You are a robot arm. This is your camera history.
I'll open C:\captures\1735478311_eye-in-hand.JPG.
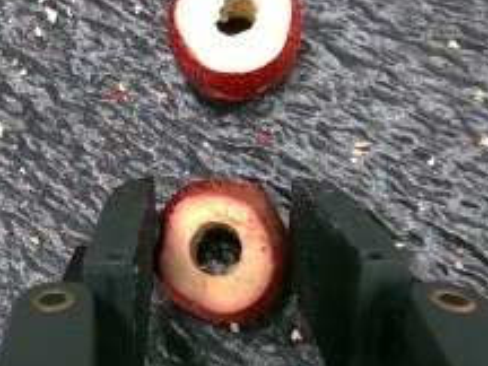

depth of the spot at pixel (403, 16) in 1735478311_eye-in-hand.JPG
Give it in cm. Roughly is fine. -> It's about 12 centimeters away.
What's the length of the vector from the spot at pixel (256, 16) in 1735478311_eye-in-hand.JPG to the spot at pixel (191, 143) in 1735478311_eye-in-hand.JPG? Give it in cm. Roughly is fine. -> ~4 centimeters
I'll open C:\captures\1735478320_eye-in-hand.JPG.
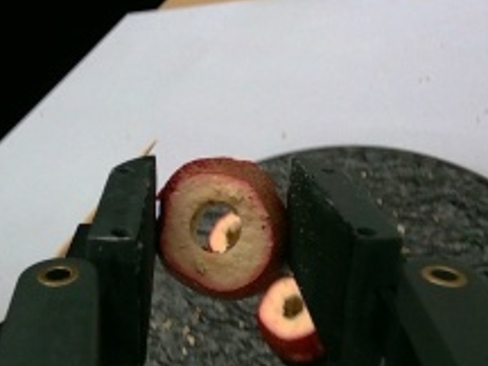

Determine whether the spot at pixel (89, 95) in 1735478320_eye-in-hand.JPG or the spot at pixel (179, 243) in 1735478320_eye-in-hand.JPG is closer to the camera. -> Should be the spot at pixel (179, 243) in 1735478320_eye-in-hand.JPG.
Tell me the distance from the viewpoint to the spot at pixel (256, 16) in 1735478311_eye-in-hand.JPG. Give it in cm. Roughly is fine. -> The depth is 11 centimeters.
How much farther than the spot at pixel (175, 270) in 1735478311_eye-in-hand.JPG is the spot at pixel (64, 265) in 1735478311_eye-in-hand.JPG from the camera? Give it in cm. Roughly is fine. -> 4 centimeters more distance.
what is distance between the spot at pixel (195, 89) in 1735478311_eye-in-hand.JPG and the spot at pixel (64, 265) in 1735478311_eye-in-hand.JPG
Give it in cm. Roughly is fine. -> 6 centimeters
